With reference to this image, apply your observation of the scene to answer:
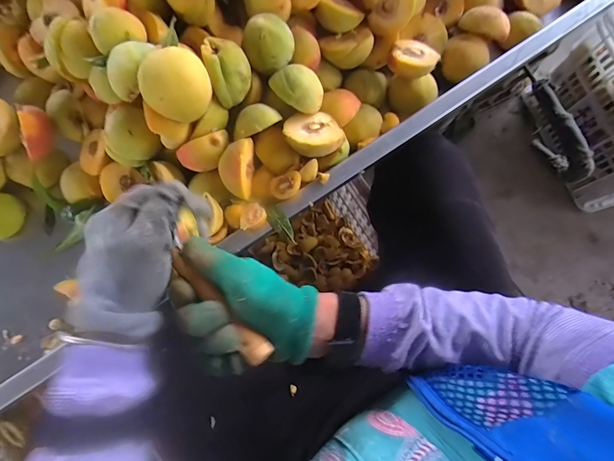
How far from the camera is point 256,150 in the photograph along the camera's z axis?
0.402 metres

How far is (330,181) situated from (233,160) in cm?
11.2

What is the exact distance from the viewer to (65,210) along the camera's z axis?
0.438 meters

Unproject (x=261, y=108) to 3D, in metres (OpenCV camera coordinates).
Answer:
(-0.048, -0.131, 0.379)

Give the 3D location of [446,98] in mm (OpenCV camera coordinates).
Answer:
(164, -155, 418)

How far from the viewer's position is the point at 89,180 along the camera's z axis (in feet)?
1.401

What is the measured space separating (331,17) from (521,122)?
76.8cm

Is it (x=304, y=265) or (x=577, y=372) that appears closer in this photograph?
(x=577, y=372)

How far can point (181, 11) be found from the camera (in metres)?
0.380

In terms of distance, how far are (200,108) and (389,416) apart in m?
0.329

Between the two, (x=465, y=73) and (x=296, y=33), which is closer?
(x=296, y=33)

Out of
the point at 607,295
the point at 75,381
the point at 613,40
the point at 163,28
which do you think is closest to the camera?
the point at 75,381

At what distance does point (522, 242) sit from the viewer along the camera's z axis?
88.2 cm

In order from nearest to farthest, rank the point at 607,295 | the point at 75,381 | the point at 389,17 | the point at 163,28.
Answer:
1. the point at 75,381
2. the point at 163,28
3. the point at 389,17
4. the point at 607,295

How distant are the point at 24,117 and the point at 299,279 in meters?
0.505

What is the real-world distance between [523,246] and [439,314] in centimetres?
71.8

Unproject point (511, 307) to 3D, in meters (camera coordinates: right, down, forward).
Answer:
(0.178, 0.067, 0.309)

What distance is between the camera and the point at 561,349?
0.264 meters

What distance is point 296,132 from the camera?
0.384 m

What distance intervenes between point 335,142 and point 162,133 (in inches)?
7.10

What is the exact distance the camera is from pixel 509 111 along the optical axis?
93.8 cm

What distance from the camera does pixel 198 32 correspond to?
0.401 meters

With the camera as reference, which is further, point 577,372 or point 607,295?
point 607,295
